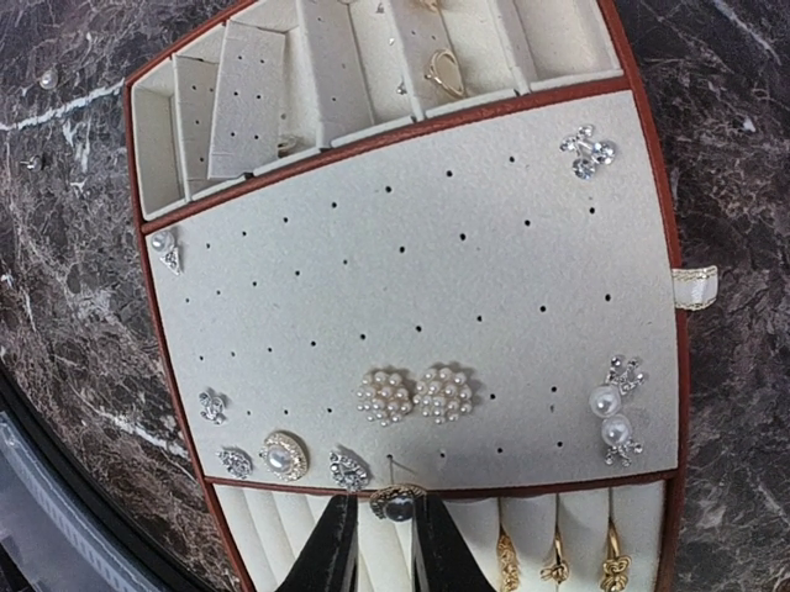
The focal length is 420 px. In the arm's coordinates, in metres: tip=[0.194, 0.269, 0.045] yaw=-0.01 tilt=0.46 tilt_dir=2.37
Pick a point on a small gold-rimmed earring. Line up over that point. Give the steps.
Small gold-rimmed earring: pixel (398, 503)
Where the gripper would land: (400, 486)
Offset right in the image ≈ 0.005 m
Offset up in the image ≈ 0.008 m, after correcting for the viewing angle (in raw pixels, the point is below the landing spot)
Image right, in the arm's axes = (cos(yaw), sin(yaw)) = (cos(-0.01), sin(-0.01)) = (1.000, -0.010)
Image up, in the arm's axes = (-sin(yaw), cos(yaw)) = (0.010, 1.000)
Move = offset right × image right + offset up × image up = 0.005 × (1.000, -0.010) + 0.008 × (0.010, 1.000) = (0.005, 0.008) m
New position = tip + move = (0.194, 0.269) + (0.005, 0.008) = (0.199, 0.277) m
Distance to move = √(0.005² + 0.008²) = 0.009 m
Lined up before the move (within 0.02 m)? 0.009 < 0.02, so yes
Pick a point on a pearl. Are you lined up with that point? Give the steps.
Pearl: pixel (47, 78)
Where the gripper would land: (400, 486)
Offset right in the image ≈ -0.221 m
Offset up in the image ≈ 0.171 m
Image right, in the arm's axes = (cos(yaw), sin(yaw)) = (cos(-0.01), sin(-0.01)) = (1.000, -0.010)
Image up, in the arm's axes = (-sin(yaw), cos(yaw)) = (0.010, 1.000)
Move = offset right × image right + offset up × image up = -0.221 × (1.000, -0.010) + 0.171 × (0.010, 1.000) = (-0.219, 0.173) m
New position = tip + move = (0.194, 0.269) + (-0.219, 0.173) = (-0.025, 0.442) m
Distance to move = √((-0.219)² + 0.173²) = 0.279 m
Lined up (within 0.02 m)? 0.279 ≥ 0.02, so no
